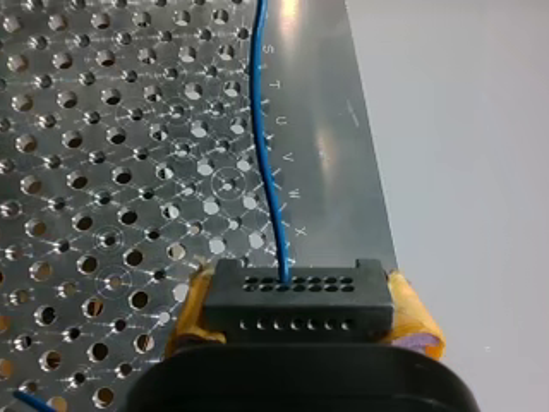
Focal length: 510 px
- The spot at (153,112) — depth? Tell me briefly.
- About 10.3 inches from the camera.
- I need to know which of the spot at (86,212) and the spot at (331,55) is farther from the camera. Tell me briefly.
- The spot at (331,55) is further.
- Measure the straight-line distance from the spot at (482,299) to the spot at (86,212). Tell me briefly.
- Just about 8.4 inches.
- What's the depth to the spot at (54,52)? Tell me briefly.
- About 10.1 inches.
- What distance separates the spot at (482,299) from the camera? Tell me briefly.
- About 11.1 inches from the camera.
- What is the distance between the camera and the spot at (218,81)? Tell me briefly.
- It's 10.7 inches away.
